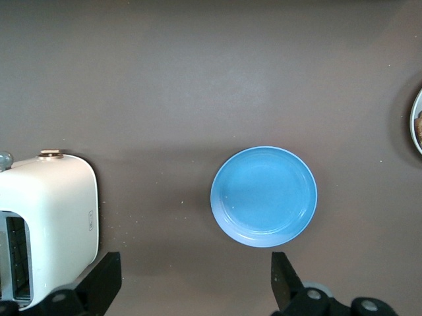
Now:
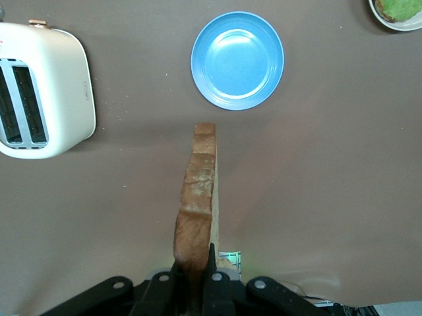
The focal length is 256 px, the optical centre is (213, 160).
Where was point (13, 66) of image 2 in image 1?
[7, 217]
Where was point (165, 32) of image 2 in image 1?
[185, 160]
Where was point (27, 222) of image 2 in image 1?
out of view
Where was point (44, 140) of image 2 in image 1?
[28, 296]
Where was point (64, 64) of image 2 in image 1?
[68, 204]
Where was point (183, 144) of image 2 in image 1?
[196, 277]
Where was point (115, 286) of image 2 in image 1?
on the gripper
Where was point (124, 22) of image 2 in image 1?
[141, 148]
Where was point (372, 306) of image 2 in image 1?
out of view
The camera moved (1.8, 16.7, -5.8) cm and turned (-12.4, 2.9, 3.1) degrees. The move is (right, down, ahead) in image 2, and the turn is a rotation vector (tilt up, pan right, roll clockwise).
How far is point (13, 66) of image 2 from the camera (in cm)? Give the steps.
In image 1: (7, 217)
Lens distortion: small
Without the rotation = (7, 217) rotated by (12.4, -2.9, -3.1) degrees = (-7, 173)
Shift in y = 173 - 66 = 107 px
Pixels from centre = 173 - 160 = 13 px
Depth = (focal length · move down - pixels from centre · move ahead) / shift = (256 · 16.7 - 13 · (-5.8)) / 107 = (4275.2 - (-75.4)) / 107 = 4350.6 / 107 = 40.7 cm
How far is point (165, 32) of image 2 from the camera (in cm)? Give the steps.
In image 1: (185, 160)
Lens distortion: small
Without the rotation = (185, 160) rotated by (12.4, -2.9, -3.1) degrees = (169, 105)
Shift in y = 105 - 32 = 73 px
Pixels from centre = 105 - 160 = -55 px
Depth = (focal length · move down - pixels from centre · move ahead) / shift = (256 · 16.7 - (-55) · (-5.8)) / 73 = (4275.2 - 319) / 73 = 3956.2 / 73 = 54.2 cm
